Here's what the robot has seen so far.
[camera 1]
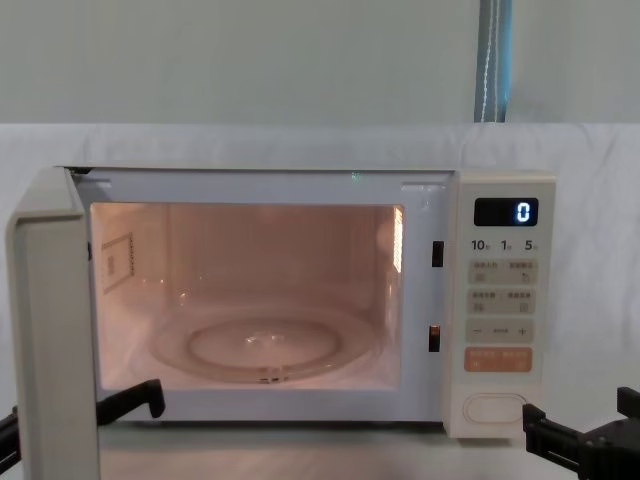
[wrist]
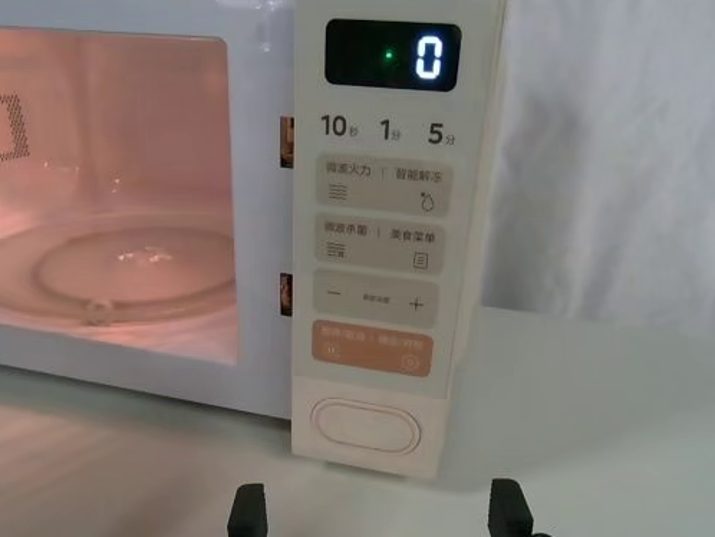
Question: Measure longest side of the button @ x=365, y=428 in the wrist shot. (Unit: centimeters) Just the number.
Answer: 5.7

